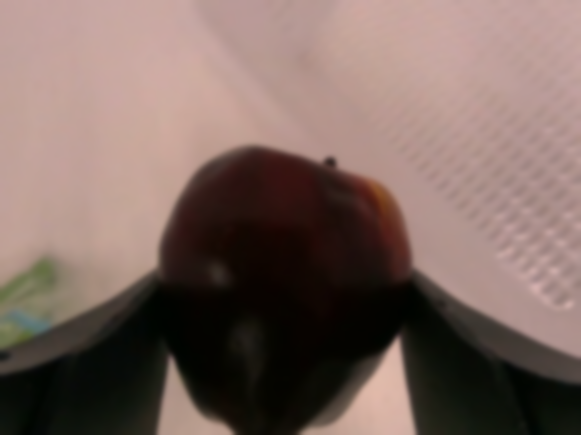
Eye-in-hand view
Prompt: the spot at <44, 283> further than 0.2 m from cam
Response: yes

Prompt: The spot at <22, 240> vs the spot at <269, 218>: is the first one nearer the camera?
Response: no

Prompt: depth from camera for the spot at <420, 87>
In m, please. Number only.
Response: 0.308

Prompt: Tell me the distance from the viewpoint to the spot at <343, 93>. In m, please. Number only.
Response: 0.324

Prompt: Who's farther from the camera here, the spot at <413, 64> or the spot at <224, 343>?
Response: spot at <413, 64>

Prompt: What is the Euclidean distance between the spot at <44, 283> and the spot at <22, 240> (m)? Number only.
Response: 0.047

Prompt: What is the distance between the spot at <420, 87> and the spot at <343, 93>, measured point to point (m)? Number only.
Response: 0.056

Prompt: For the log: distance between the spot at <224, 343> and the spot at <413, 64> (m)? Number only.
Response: 0.270

